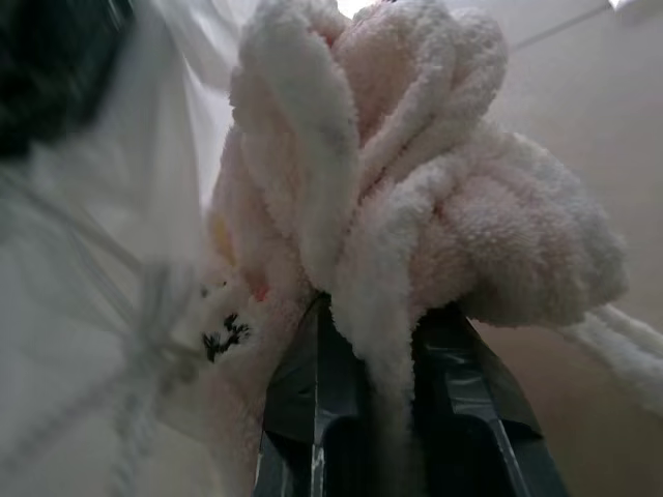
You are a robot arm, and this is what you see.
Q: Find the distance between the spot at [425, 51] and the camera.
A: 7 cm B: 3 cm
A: A
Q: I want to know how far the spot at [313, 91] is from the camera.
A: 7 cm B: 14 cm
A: A
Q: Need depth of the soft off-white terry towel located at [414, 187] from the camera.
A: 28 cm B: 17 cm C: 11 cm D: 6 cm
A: D
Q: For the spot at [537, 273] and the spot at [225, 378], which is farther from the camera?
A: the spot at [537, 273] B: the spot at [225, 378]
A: B
